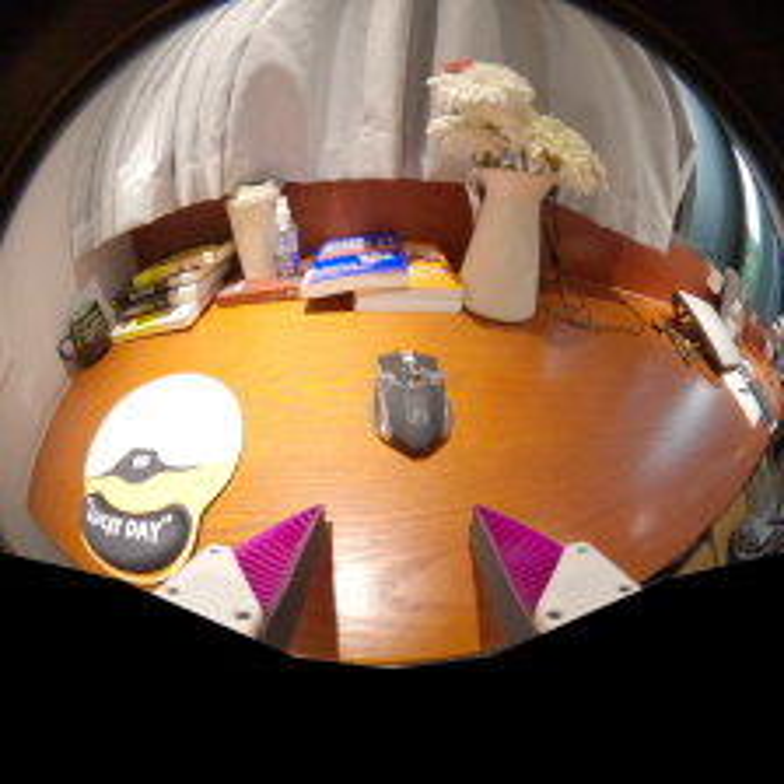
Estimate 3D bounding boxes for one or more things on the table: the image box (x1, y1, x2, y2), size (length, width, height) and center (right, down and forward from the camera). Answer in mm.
1. black computer mouse: [371, 350, 452, 455], [110, 62, 38], [13, 7, 270] mm

